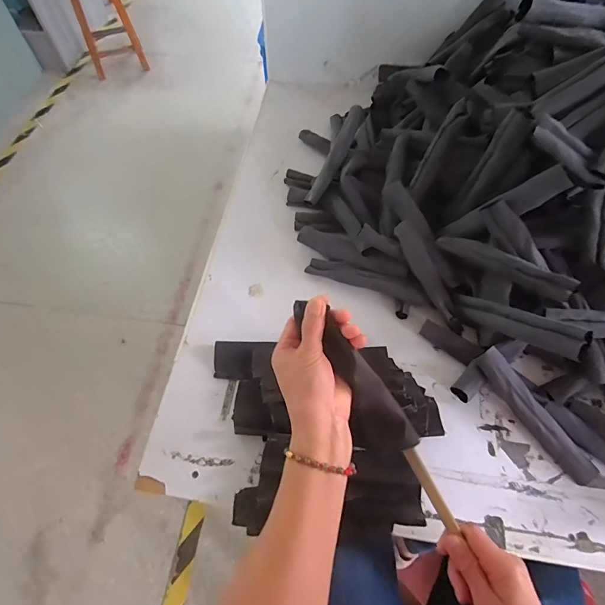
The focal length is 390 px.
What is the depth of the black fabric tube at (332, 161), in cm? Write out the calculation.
Opposite edges: (360, 106), (313, 205)
True size ≈ 18.8 cm
Apparent size = √((360 − 313)² + (205 − 106)²) = 110 px
Distance from the camera = focal length × true size ÷ apparent size = 390 × 18.8 ÷ 110 = 66.7 cm
